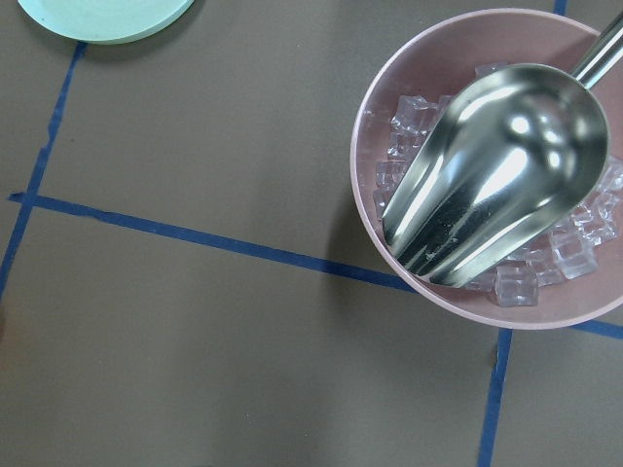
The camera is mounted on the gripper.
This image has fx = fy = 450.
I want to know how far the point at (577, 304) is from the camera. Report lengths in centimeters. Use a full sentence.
From where the picture was taken, the point at (577, 304) is about 27.5 cm away.
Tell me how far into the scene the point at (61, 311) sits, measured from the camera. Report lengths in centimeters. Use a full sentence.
The photo places the point at (61, 311) at a depth of 36.3 cm.
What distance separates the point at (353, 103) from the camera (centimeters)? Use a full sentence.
The point at (353, 103) appears at a camera distance of 38.1 cm.
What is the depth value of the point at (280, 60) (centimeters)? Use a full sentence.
Looking through the camera, the point at (280, 60) is about 38.9 cm away.
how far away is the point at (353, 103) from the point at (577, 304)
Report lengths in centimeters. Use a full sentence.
Taking depth into account, the point at (577, 304) and the point at (353, 103) are 22.6 cm apart.
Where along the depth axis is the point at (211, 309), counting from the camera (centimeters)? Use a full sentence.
From the lens, the point at (211, 309) is about 36.0 cm away.
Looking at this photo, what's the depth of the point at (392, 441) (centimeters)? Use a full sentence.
The camera is separated from the point at (392, 441) by 34.0 cm.
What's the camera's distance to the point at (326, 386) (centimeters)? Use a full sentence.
By my estimate, the point at (326, 386) is 34.8 cm from the camera.
